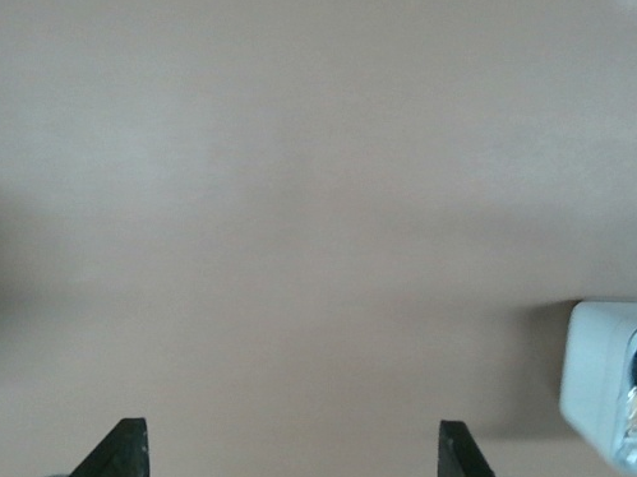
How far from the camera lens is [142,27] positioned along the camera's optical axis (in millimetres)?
515

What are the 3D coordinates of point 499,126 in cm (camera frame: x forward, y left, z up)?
(53.0, -19.3, 11.9)

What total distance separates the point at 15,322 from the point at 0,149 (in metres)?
0.188

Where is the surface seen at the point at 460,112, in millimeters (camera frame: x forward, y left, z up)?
(527, -150, 132)

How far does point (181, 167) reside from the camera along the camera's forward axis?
531 mm

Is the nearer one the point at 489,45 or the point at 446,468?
the point at 446,468

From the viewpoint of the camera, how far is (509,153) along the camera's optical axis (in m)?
0.533

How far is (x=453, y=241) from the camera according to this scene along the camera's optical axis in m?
0.542

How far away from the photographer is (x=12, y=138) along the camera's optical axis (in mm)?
526

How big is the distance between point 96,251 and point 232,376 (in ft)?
0.669

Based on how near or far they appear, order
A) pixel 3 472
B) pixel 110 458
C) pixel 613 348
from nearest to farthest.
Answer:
pixel 110 458
pixel 613 348
pixel 3 472

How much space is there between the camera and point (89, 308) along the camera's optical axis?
546mm

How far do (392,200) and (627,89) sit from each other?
0.904 feet

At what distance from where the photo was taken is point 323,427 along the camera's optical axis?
0.563 meters

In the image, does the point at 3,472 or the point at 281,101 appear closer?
the point at 281,101

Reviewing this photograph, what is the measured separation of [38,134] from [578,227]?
0.590m

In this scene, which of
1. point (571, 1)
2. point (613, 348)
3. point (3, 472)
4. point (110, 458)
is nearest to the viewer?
point (110, 458)

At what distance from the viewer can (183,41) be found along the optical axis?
1.696 feet

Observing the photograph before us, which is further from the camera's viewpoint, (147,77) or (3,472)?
(3,472)

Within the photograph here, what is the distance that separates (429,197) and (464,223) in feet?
0.159

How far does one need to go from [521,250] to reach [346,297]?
7.90 inches

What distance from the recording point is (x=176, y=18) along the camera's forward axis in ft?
1.689

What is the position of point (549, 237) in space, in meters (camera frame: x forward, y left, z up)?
(0.543, -0.256, 0.001)
